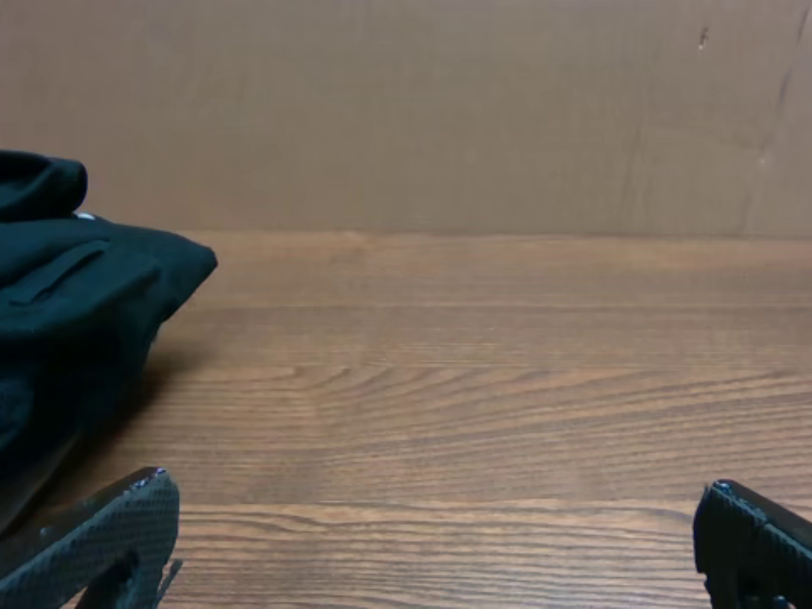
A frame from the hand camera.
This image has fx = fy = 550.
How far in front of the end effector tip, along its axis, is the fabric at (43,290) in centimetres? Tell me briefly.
About 14.2 cm, forward only.
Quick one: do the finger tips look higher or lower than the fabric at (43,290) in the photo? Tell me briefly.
In the photo, the finger tips appear lower than the fabric at (43,290).
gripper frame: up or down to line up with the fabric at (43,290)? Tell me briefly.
Move the gripper down.
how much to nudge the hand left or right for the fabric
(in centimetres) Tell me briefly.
17.2 cm to the left or so.
